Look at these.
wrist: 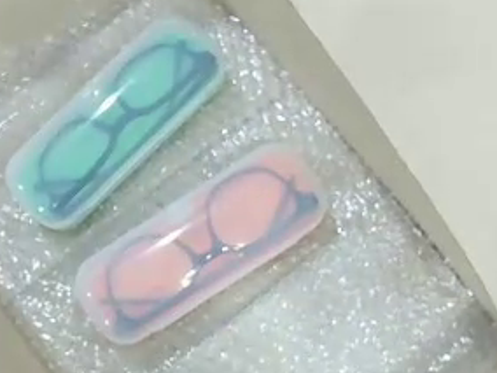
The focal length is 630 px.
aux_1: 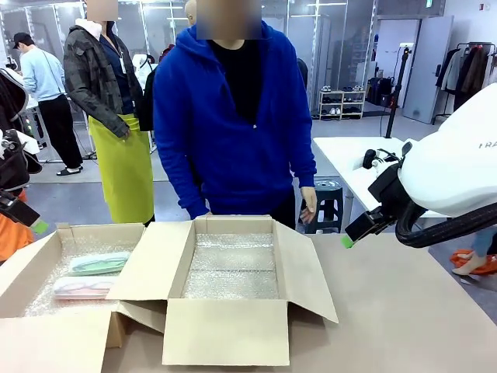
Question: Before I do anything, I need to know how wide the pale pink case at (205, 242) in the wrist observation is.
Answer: ~6.6 cm

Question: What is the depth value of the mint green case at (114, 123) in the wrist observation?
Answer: ~43.0 cm

